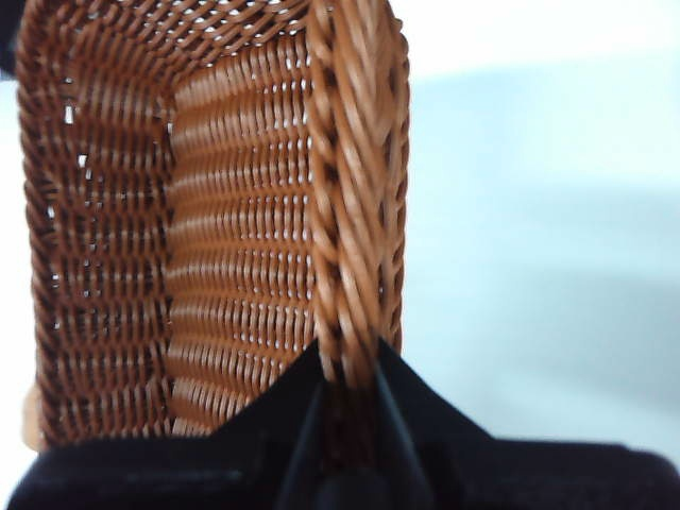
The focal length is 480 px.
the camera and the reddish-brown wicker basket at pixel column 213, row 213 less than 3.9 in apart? No.
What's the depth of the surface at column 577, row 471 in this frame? Around 2.2 in.
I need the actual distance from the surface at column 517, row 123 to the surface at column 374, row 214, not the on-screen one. Around 10.6 in.
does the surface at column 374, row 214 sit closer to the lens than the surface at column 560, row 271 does Yes.
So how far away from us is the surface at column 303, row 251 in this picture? Around 7.7 in.
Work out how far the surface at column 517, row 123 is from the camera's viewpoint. Around 13.3 in.
